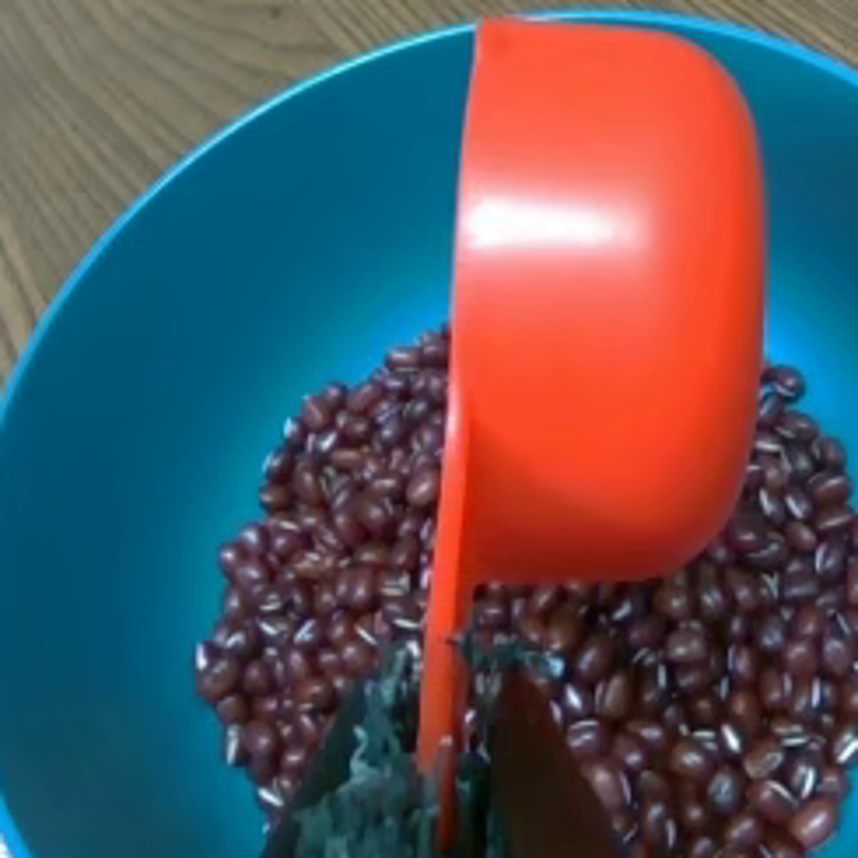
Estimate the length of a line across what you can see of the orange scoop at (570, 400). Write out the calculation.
True size: about 2.9 cm
Endpoints: (450, 392), (751, 414)
Size in the image = sqrt((751 - 450)^2 + (414 - 392)^2) = 302 px
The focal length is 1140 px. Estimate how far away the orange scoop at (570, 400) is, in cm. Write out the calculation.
Depth = focal length * true size / size in the image = 1140 * 2.9 / 302 = 10.9 cm
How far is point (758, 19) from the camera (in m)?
0.339
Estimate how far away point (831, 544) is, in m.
0.198
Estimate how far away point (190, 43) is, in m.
0.398
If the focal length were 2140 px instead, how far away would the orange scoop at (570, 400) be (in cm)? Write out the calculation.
Depth = focal length * true size / size in the image = 2140 * 2.9 / 302 = 20.5 cm
